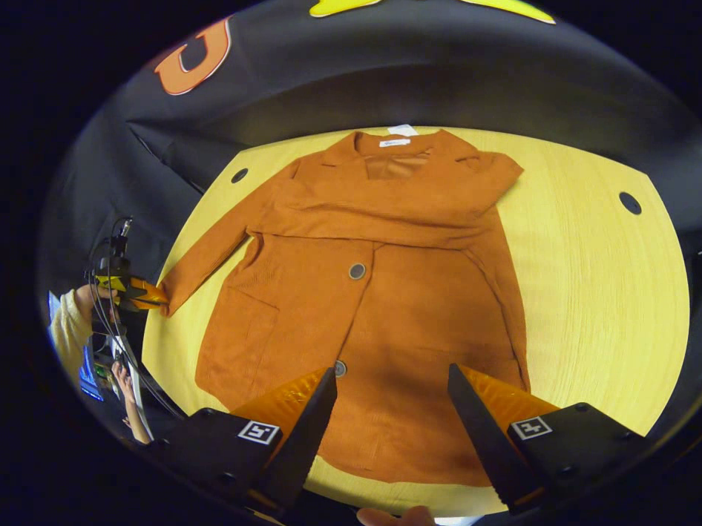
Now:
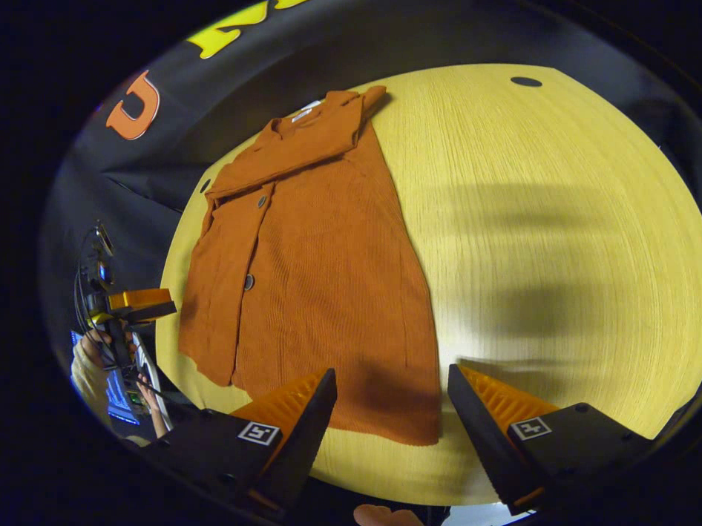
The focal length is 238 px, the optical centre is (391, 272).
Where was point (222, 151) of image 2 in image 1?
[270, 139]
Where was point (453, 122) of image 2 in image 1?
[570, 254]
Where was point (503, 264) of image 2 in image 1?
[565, 402]
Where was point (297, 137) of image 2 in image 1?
[397, 182]
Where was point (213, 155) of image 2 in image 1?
[257, 139]
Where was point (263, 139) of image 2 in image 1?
[339, 155]
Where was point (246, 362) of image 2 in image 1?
[326, 440]
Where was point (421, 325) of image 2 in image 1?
hidden
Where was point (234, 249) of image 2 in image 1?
[308, 315]
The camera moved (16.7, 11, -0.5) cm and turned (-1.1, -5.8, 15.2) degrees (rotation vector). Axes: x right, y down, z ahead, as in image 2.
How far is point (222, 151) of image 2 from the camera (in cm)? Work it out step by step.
Match in image 1: (270, 139)
Lens distortion: too large to triangulate
Depth by eye: about 53.6 cm
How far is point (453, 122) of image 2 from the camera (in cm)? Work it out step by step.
Match in image 1: (570, 254)
Lens distortion: too large to triangulate
Depth by eye: about 22.6 cm
